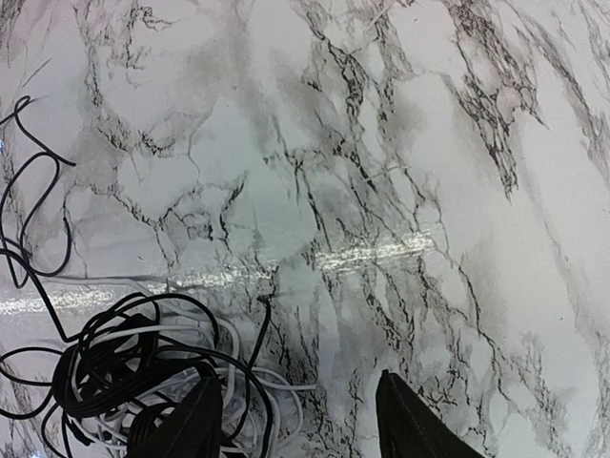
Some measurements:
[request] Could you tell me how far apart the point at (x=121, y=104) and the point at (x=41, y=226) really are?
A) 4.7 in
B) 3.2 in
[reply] B)
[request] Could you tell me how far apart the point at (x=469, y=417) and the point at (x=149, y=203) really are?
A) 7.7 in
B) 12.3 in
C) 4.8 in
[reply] A)
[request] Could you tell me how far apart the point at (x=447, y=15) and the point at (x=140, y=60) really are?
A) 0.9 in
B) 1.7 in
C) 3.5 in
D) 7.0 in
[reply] D)
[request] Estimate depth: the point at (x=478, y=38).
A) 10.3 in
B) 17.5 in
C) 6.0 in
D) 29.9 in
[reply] C)
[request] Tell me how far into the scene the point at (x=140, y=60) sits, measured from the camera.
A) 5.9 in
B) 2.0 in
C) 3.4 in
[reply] A)
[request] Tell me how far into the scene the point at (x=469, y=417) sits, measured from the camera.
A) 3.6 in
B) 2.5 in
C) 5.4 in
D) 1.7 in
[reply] C)
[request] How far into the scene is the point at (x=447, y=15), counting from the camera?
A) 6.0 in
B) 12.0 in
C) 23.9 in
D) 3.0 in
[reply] A)
